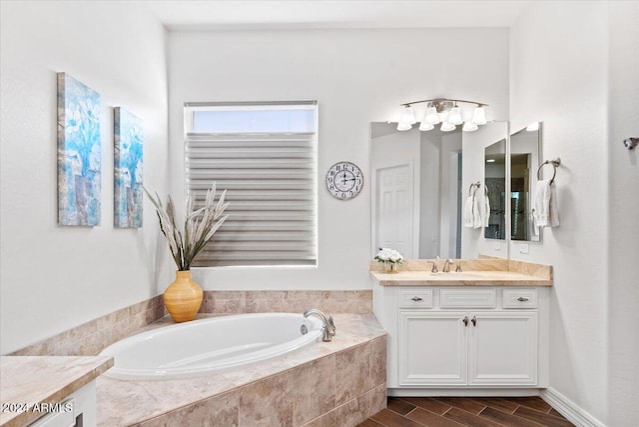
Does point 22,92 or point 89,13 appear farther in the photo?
point 89,13

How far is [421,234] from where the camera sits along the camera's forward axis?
3.17 meters

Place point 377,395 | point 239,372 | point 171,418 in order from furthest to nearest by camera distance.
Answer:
1. point 377,395
2. point 239,372
3. point 171,418

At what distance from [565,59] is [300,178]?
209 cm

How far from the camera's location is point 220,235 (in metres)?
3.23

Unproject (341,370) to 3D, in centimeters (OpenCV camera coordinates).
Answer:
(14, 95, 227)

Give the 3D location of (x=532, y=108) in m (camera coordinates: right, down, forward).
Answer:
(1.64, -0.81, 2.87)

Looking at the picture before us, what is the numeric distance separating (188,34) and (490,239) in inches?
123

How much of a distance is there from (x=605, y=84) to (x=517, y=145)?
3.09ft

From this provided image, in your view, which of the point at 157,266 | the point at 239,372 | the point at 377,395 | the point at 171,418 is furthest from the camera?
the point at 157,266

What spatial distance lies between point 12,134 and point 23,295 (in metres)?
0.69

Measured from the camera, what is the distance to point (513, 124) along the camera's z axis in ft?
10.3

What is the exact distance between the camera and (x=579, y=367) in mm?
2305

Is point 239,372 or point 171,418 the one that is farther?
point 239,372

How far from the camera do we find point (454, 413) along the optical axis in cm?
246

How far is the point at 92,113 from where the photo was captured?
82.4 inches

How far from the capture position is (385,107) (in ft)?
10.6

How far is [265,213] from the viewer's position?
10.7 ft

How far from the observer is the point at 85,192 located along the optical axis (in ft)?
6.61

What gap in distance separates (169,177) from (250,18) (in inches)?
58.1

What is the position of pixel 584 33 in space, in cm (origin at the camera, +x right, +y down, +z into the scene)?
(164, -111, 230)

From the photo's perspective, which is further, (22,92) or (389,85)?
(389,85)

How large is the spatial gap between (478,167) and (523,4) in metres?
1.27
